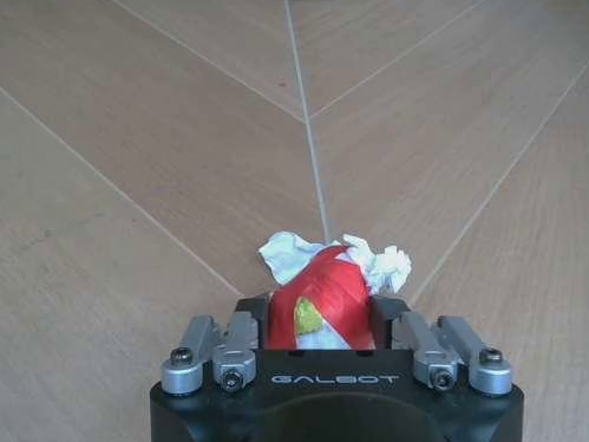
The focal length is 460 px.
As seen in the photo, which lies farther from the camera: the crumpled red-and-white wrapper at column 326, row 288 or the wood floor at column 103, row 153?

My answer is the wood floor.

